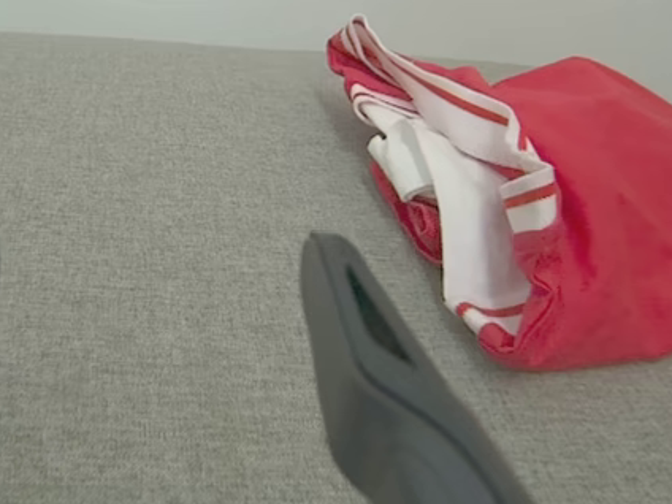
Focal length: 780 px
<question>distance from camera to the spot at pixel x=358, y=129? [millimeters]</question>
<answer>Approximately 359 millimetres</answer>
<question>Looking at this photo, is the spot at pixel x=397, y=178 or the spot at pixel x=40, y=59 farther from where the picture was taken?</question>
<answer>The spot at pixel x=40, y=59</answer>
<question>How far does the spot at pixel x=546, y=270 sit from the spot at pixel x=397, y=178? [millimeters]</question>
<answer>Approximately 66 millimetres</answer>
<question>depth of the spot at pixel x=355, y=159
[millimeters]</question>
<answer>Approximately 336 millimetres</answer>
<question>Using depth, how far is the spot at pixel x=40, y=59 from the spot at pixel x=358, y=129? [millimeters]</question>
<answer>Approximately 163 millimetres</answer>
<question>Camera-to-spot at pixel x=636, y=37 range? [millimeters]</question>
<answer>Approximately 718 millimetres</answer>
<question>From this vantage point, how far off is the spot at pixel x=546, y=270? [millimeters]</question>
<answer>Approximately 250 millimetres</answer>
